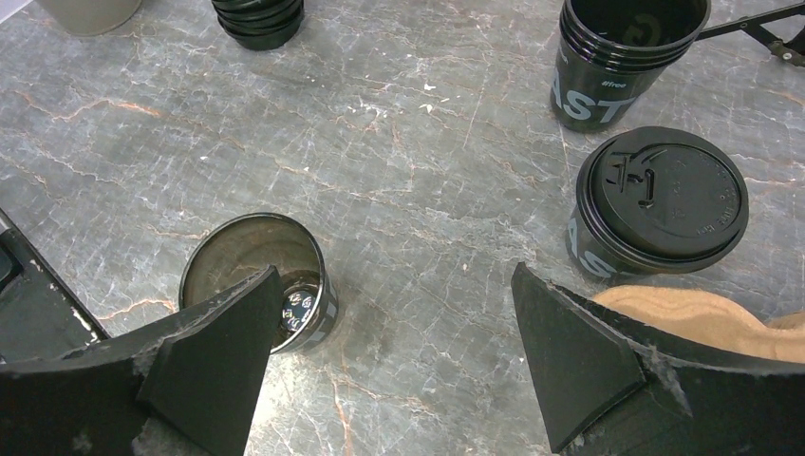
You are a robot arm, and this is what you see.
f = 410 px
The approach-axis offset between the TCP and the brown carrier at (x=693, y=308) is 2.7 cm.
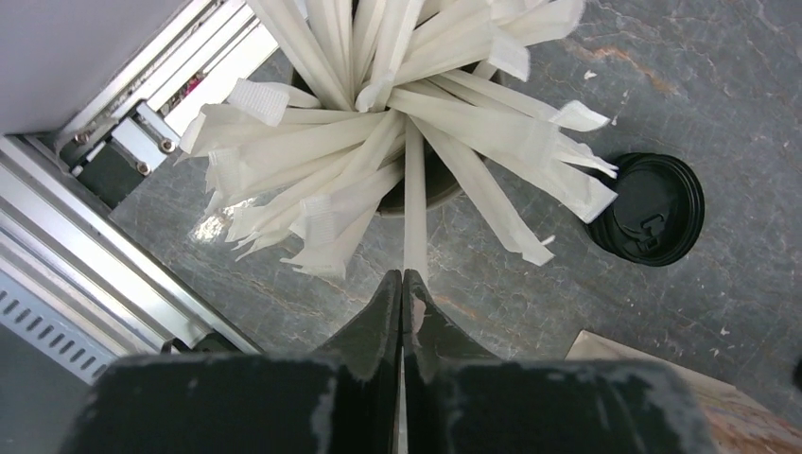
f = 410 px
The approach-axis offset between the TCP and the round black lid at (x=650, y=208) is 15.0 cm.
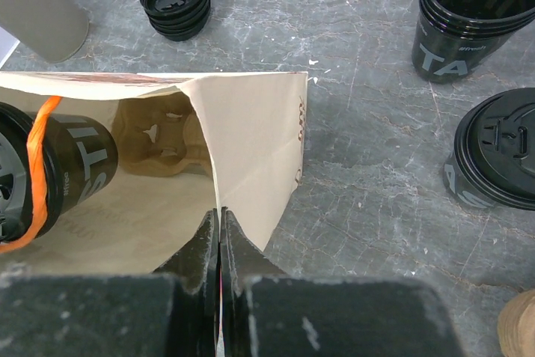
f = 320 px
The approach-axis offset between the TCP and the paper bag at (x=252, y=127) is 4.5 cm.
